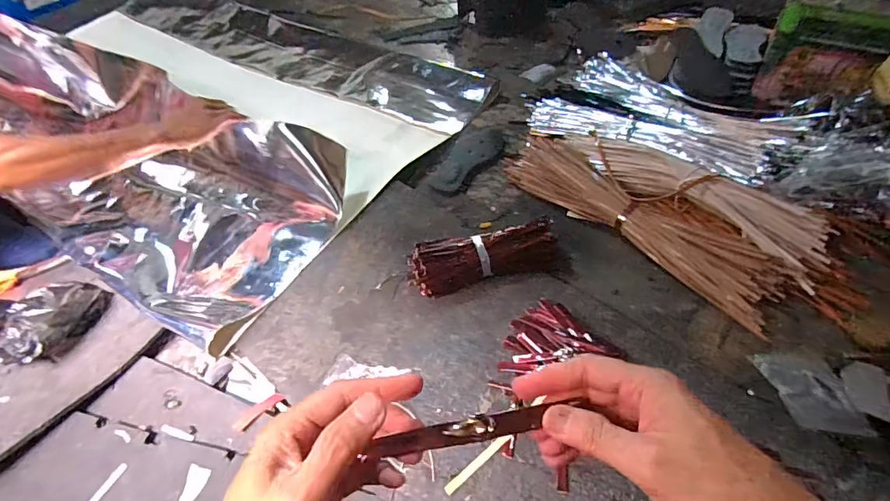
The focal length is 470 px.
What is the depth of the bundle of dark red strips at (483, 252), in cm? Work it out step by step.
Edges: (409, 273), (557, 244)
Physical size: about 25.9 cm
Apparent size = sqrt((557 - 409)^2 + (273 - 244)^2) = 151 px
Depth = focal length * physical size / apparent size = 470 * 25.9 / 151 = 80.6 cm
